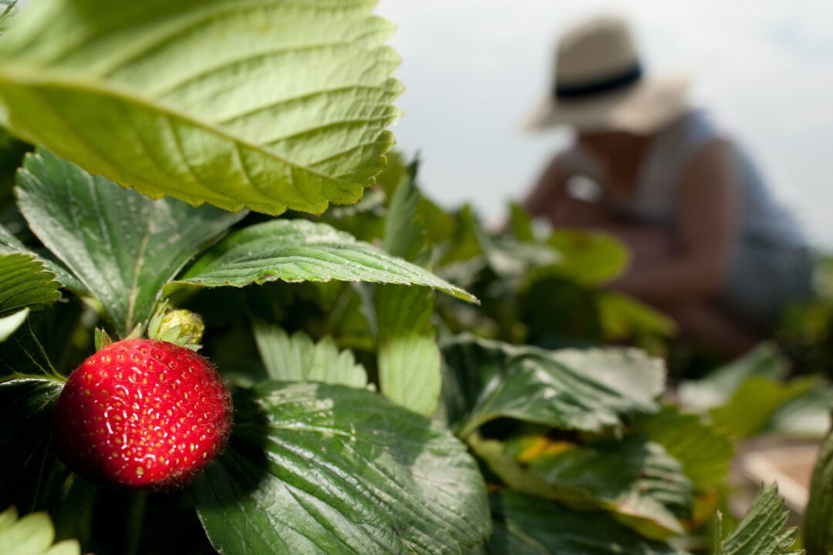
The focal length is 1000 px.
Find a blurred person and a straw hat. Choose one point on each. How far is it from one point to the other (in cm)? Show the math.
Blurred person: at (666, 194), depth ≈ 216.0 cm
Straw hat: at (607, 84), depth ≈ 209.4 cm
Gap in the image plane ≈ 26.5 cm
Depth gap = 216.0 - 209.4 = 6.6 cm
Straight-line distance = √(gap in the image plane² + depth gap²) = √(26.5² + 6.6²) = 27.3 cm
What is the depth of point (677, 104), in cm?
203.6
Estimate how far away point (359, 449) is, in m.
0.848
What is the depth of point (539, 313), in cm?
111.4
